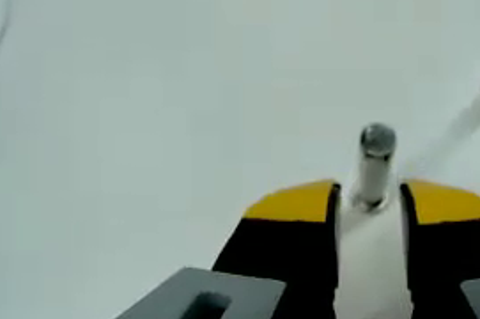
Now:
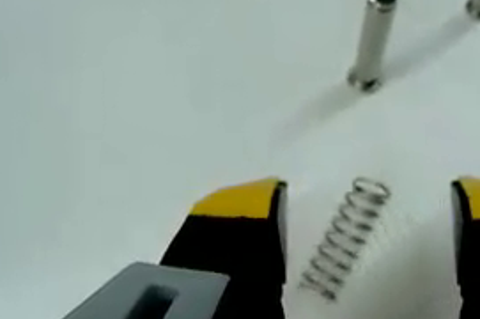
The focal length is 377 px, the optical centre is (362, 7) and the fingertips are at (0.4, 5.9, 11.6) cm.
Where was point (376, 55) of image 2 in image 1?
[378, 184]
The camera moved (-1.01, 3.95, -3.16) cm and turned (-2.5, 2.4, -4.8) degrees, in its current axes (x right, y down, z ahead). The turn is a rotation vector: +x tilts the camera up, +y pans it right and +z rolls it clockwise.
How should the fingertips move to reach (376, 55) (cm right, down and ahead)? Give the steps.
Same point in image 1: (378, 184)
Lens distortion: too large to triangulate
Depth: about 16.1 cm
Right of the camera = (x - centre x) * depth / focal length = (376 - 362) * 16.1 / 377 = 0.6 cm
Down from the camera = (y - centre y) * depth / focal length = (55 - 7) * 16.1 / 377 = 2.0 cm
Offset = (right, down, depth) - fingertips = (0.6, 2.0, 16.1) - (0.4, 5.9, 11.6) = (0.2, -3.9, 4.5) cm
Is that point where the fingertips would close? no
